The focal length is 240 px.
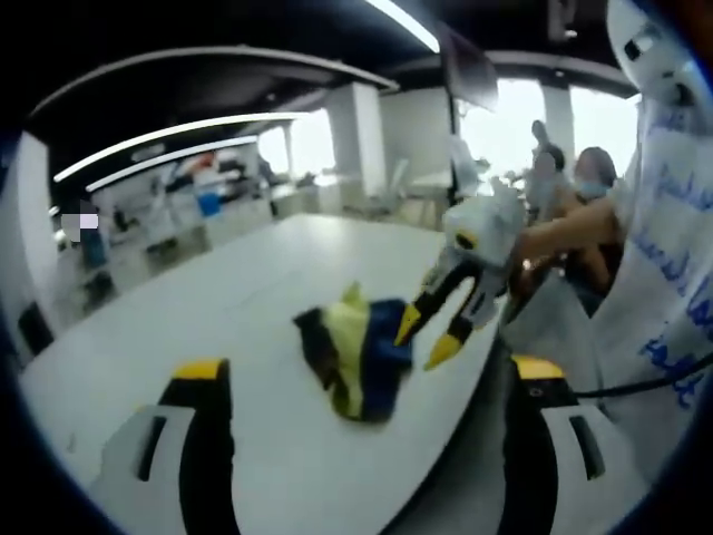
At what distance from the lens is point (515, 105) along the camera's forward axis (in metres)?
2.80

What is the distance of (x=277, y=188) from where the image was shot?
10.822 feet

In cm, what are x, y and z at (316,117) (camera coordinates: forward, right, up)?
(439.2, -104.7, 309.5)

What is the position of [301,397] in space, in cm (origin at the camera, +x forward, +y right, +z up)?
(30.9, -9.7, -20.7)

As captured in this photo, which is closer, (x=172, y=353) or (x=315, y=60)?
(x=172, y=353)

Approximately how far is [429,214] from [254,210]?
76.10 inches

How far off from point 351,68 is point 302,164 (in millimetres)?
2581

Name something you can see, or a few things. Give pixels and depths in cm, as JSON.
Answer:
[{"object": "white table", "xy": [223, 300], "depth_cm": 57.3}, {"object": "garment", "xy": [355, 356], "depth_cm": 33.0}]

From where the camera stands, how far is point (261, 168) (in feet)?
13.96

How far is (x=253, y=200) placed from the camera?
2496 mm

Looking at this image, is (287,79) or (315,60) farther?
(287,79)

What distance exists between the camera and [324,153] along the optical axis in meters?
4.65

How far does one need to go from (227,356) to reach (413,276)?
0.48 metres

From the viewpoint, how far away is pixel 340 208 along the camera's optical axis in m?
3.60

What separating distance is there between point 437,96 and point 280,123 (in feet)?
12.16

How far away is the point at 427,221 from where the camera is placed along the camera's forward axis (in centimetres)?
255.8

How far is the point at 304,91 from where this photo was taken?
3.87 m

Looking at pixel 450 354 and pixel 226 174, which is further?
pixel 226 174
